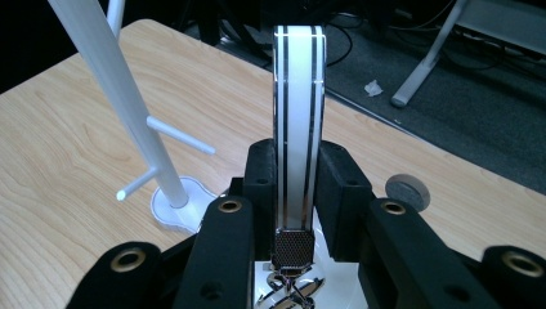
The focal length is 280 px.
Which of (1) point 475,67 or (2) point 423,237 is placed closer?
(2) point 423,237

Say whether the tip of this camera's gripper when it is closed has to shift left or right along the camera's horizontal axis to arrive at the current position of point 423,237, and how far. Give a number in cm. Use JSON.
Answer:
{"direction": "right", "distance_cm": 2.4}

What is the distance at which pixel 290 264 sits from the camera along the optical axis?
0.111 metres

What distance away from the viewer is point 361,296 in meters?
0.243

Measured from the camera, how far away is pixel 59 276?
0.264 m

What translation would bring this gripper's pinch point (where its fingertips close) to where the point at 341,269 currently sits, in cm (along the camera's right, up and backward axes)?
(5.5, -9.9, -14.3)

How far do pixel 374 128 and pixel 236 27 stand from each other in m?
1.197

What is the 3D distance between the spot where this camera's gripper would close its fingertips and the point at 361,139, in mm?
274

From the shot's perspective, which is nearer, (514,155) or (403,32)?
(514,155)

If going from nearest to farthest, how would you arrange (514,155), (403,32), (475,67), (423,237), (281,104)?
(423,237) < (281,104) < (514,155) < (475,67) < (403,32)

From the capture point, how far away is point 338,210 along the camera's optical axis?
0.256 ft

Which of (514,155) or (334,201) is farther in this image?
(514,155)

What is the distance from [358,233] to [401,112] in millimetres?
1351

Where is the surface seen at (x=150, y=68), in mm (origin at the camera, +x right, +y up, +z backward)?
(-195, 136, -443)

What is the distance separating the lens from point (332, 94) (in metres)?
1.348

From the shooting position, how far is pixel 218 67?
445mm

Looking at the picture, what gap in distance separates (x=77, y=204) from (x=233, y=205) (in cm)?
31.3

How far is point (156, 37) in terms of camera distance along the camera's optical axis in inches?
19.34

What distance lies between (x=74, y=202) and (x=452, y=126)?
55.03 inches

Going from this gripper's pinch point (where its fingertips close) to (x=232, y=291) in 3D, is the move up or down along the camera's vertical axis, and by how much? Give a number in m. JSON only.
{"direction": "down", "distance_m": 0.017}

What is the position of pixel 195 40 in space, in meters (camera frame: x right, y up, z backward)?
(-0.135, 0.199, -0.487)

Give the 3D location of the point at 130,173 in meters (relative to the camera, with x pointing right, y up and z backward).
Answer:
(-0.168, -0.022, -0.331)

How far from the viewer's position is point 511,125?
1.252 metres

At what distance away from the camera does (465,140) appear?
1197mm

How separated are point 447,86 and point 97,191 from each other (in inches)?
61.72

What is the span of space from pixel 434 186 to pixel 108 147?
40.0 centimetres

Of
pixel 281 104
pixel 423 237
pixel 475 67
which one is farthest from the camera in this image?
pixel 475 67
